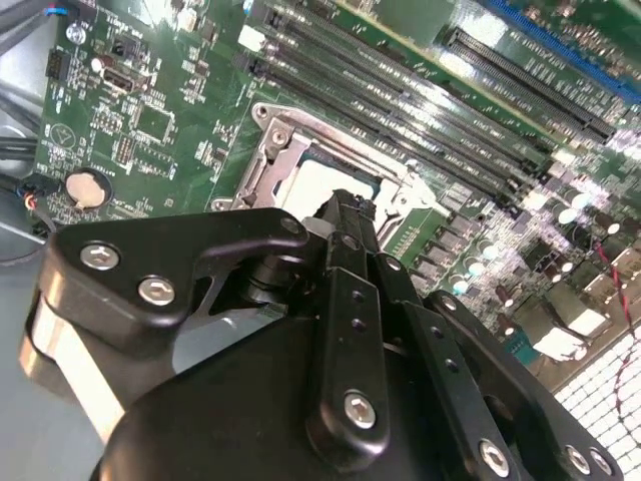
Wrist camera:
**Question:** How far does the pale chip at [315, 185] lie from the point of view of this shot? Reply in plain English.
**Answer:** From where the picture was taken, the pale chip at [315, 185] is about 197 millimeters away.

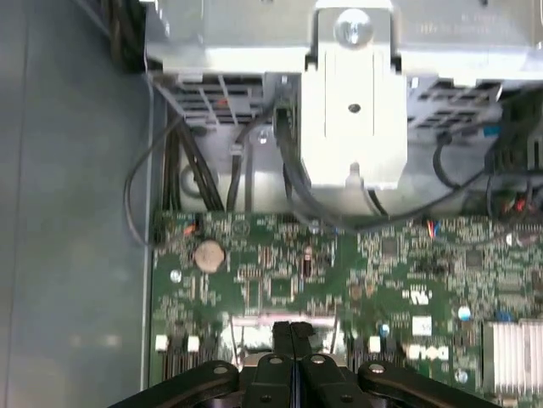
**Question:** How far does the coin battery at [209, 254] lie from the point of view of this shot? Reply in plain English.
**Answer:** From where the picture was taken, the coin battery at [209, 254] is about 225 millimeters away.

